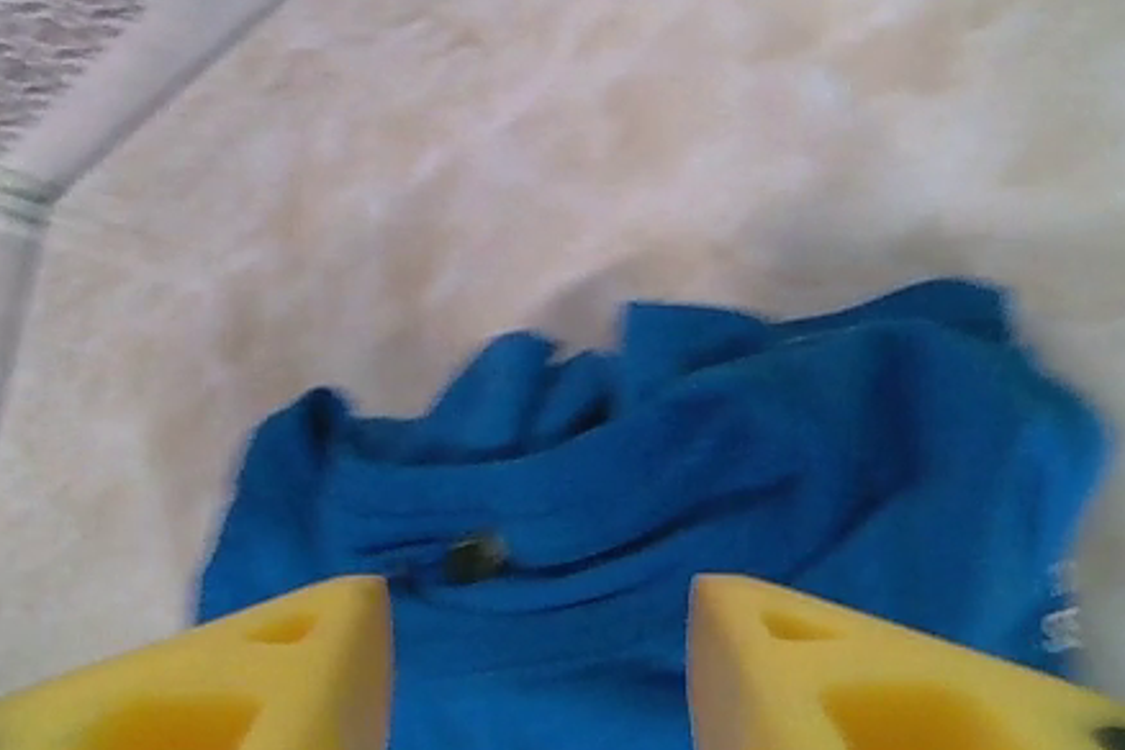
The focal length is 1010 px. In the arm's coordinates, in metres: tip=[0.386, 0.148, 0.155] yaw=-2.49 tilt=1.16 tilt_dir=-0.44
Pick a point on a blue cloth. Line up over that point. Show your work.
Blue cloth: pixel (874, 458)
Spot straight below the gripper: (1116, 702)
Error right in the picture: about -0.016 m
Error up in the picture: about 0.040 m
Picture right, in the arm's axes = (cos(yaw), sin(yaw)) = (cos(-2.49), sin(-2.49)) = (-0.795, -0.606)
Picture up, in the arm's axes = (-sin(yaw), cos(yaw)) = (0.606, -0.795)
Move = error right * picture right + error up * picture up = -0.016 * (-0.795, -0.606) + 0.040 * (0.606, -0.795) = (0.037, -0.022) m
Target = tip + move = (0.386, 0.148) + (0.037, -0.022) = (0.423, 0.126) m
Distance to move = sqrt(0.037^2 + (-0.022)^2) = 0.043 m
Lined up already (within 0.02 m)? 0.043 >= 0.02, so no
